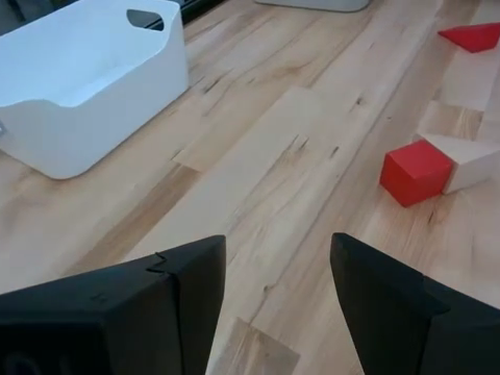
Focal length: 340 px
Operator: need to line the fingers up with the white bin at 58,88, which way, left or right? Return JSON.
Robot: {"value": "left"}
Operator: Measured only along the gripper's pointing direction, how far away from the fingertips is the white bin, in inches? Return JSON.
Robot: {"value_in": 11.7}
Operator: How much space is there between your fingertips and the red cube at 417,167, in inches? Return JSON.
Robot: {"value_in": 6.0}
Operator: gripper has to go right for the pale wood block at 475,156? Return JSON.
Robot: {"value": true}
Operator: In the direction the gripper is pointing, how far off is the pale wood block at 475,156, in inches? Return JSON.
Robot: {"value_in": 4.6}
